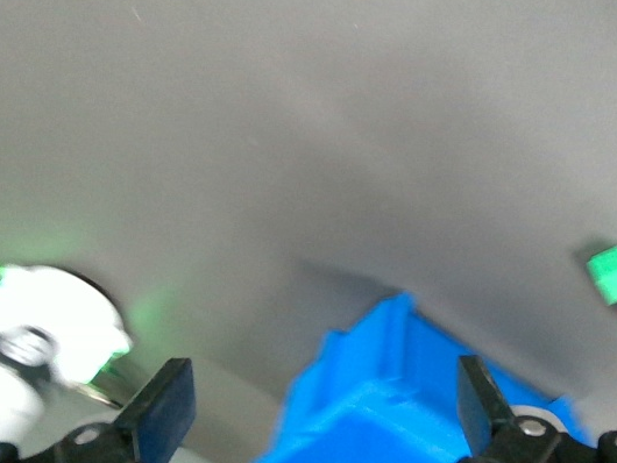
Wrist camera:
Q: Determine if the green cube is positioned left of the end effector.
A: Nope.
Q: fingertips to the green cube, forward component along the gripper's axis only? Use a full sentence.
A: The approach-axis offset between the TCP and the green cube is 28.7 centimeters.
